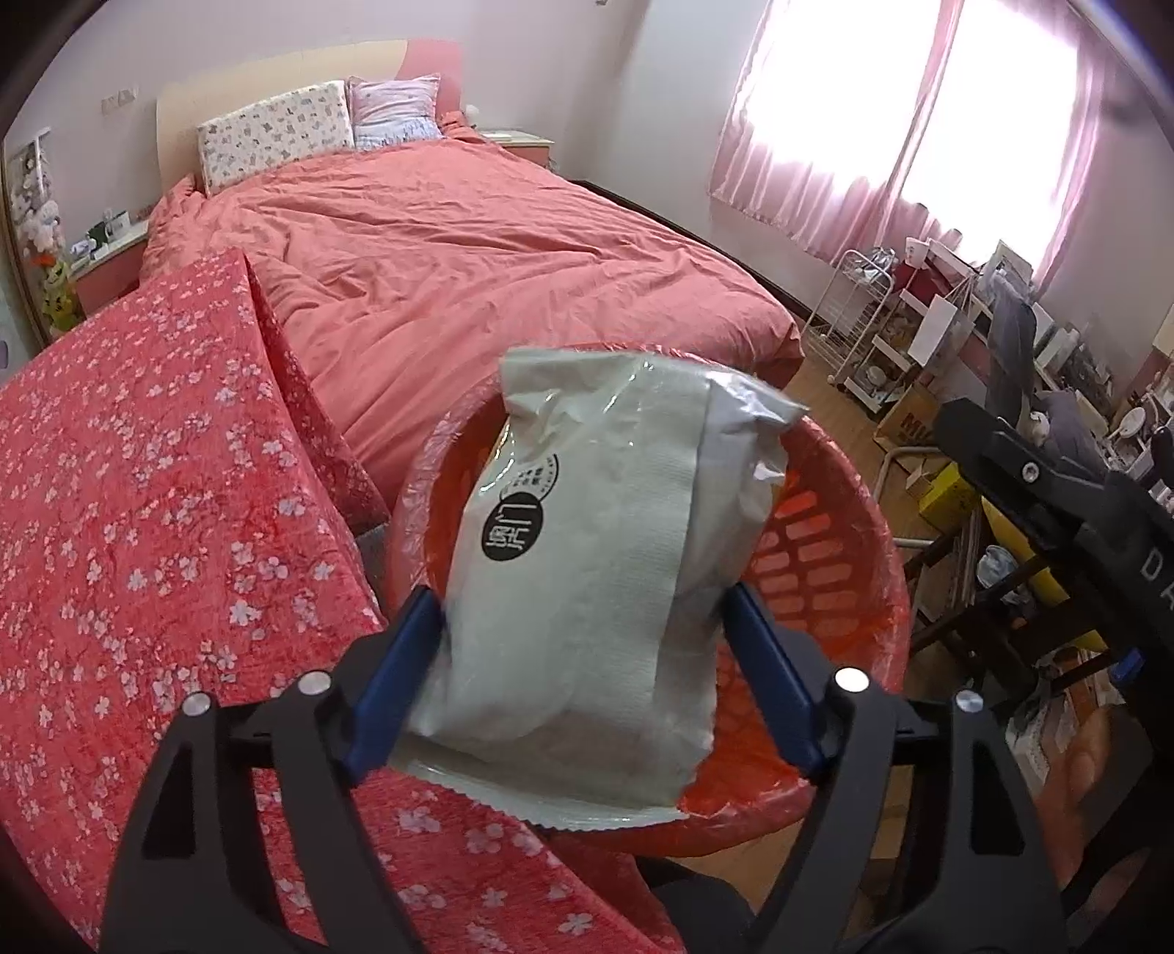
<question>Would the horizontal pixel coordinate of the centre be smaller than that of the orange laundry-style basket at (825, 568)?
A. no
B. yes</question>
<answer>B</answer>
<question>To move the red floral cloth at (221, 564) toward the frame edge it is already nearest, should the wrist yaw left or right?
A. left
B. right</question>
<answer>B</answer>
